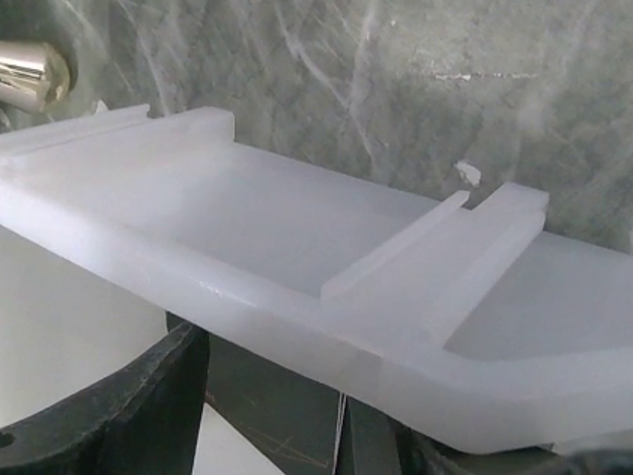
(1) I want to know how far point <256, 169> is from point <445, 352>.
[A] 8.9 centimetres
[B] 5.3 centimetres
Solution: [A]
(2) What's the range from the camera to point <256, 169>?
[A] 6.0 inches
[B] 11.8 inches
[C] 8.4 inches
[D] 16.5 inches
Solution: [A]
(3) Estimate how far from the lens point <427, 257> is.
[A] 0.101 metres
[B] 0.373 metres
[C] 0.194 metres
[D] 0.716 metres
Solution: [A]
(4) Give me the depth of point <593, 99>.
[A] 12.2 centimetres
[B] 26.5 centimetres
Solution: [A]
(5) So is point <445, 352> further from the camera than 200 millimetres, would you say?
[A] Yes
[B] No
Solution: [B]
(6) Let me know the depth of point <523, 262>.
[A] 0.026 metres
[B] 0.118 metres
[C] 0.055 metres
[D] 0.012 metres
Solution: [B]
